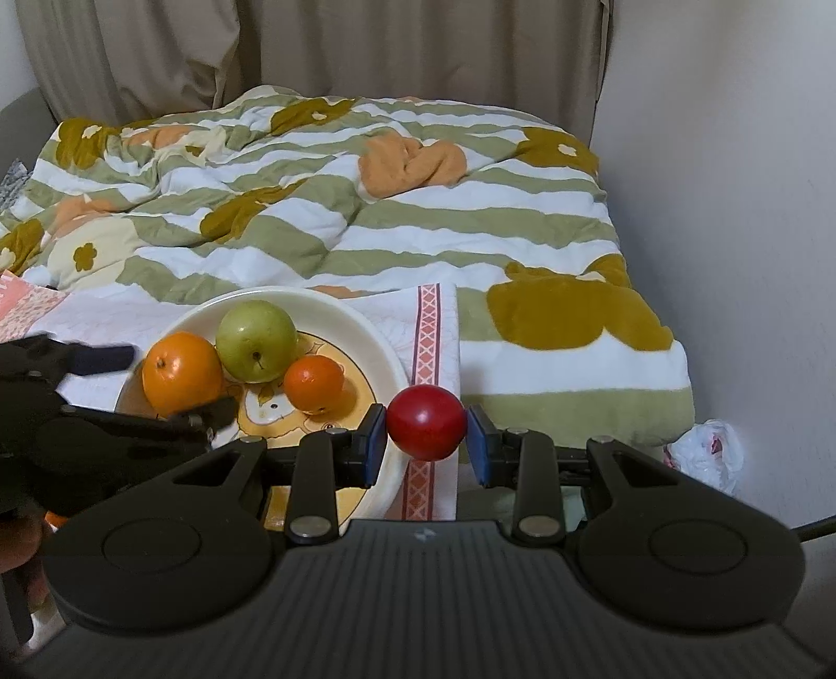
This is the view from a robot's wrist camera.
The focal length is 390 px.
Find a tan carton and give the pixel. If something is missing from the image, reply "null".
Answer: null
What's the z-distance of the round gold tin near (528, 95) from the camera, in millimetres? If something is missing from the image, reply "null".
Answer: null
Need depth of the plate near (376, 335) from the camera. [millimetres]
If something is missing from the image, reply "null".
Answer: 242 mm
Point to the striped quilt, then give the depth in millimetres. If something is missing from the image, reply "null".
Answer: (397, 220), 676 mm
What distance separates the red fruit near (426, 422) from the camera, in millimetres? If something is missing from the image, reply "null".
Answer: 131 mm
